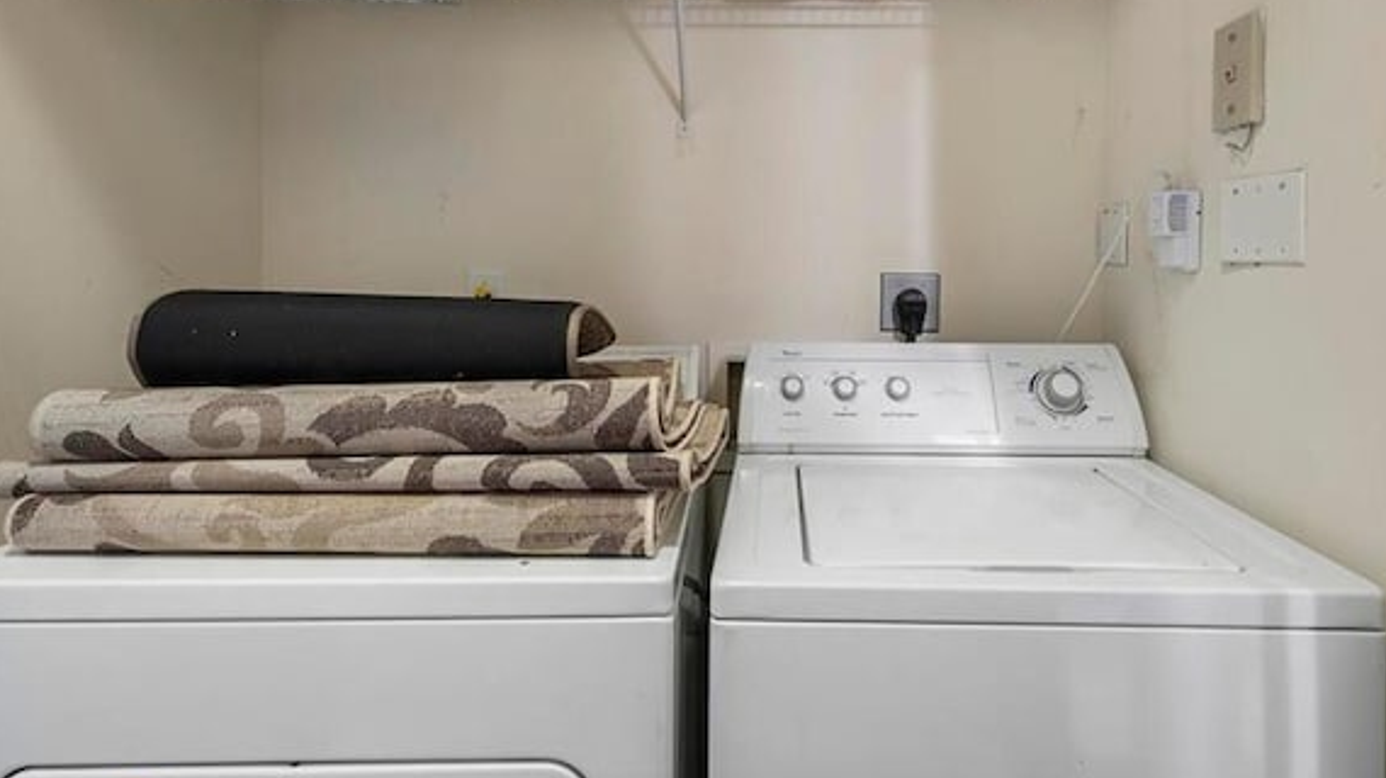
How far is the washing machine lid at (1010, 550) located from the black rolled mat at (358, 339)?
0.724 m.

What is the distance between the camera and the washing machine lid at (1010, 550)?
0.990 m.

